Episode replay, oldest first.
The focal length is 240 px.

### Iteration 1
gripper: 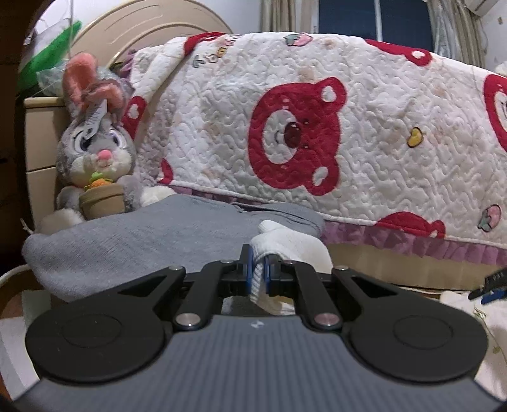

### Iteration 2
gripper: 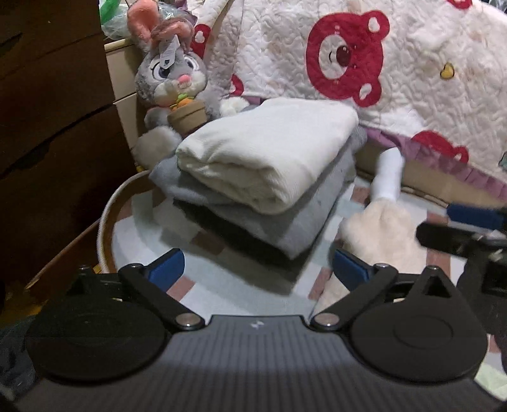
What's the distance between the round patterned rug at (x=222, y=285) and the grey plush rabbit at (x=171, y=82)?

45.3 centimeters

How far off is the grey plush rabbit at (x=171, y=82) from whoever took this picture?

48.7 centimeters

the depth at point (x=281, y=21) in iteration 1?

194.0 centimeters

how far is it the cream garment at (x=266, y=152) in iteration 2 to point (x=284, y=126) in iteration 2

6.8 centimeters

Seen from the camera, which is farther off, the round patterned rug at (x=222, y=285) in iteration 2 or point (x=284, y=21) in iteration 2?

point (x=284, y=21) in iteration 2

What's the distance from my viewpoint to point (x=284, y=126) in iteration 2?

28.8 centimeters

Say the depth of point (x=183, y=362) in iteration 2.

4.5 centimeters

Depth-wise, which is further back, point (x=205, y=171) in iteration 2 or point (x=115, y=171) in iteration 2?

point (x=115, y=171) in iteration 2

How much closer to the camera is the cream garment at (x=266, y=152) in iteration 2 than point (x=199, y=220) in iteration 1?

4.7 centimeters

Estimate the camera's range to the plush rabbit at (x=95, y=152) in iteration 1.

38.1 centimeters

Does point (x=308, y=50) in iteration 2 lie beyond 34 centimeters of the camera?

yes

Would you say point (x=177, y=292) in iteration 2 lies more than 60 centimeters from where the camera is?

no

